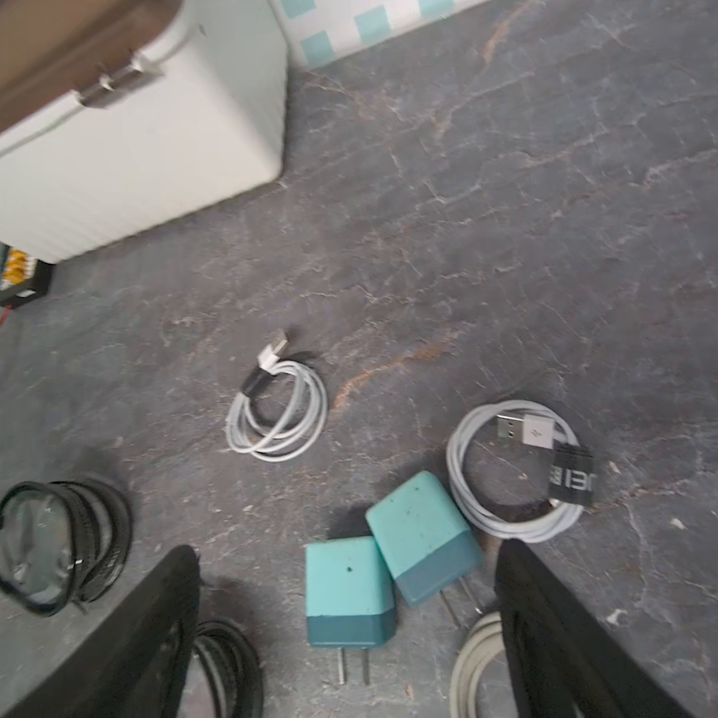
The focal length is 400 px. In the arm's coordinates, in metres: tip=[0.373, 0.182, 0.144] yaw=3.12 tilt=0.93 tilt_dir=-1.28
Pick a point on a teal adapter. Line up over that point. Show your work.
Teal adapter: at (421, 532)
Spot straight below the gripper: (436, 556)
Offset right in the picture: about -0.006 m
Offset up in the picture: about 0.009 m
Picture right, in the arm's axes = (cos(yaw), sin(yaw)) = (cos(3.12), sin(3.12)) = (-1.000, 0.022)
Picture up, in the arm's axes = (-sin(yaw), cos(yaw)) = (-0.022, -1.000)
Move = offset right * picture right + offset up * picture up = -0.006 * (-1.000, 0.022) + 0.009 * (-0.022, -1.000) = (0.006, -0.009) m
New position = tip + move = (0.373, 0.182) + (0.006, -0.009) = (0.379, 0.173) m
Distance to move = sqrt(0.006^2 + (-0.009)^2) = 0.011 m
Already lined up (within 0.02 m)? 0.011 < 0.02, so yes
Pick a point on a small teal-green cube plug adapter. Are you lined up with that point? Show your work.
Small teal-green cube plug adapter: at (349, 596)
Spot straight below the gripper: (436, 556)
Offset right in the picture: about -0.045 m
Offset up in the picture: about -0.018 m
Picture right, in the arm's axes = (cos(yaw), sin(yaw)) = (cos(3.12), sin(3.12)) = (-1.000, 0.022)
Picture up, in the arm's axes = (-sin(yaw), cos(yaw)) = (-0.022, -1.000)
Move = offset right * picture right + offset up * picture up = -0.045 * (-1.000, 0.022) + (-0.018) * (-0.022, -1.000) = (0.045, 0.017) m
New position = tip + move = (0.373, 0.182) + (0.045, 0.017) = (0.418, 0.199) m
Distance to move = sqrt(0.045^2 + 0.017^2) = 0.048 m
Lined up (within 0.02 m)? 0.048 >= 0.02, so no
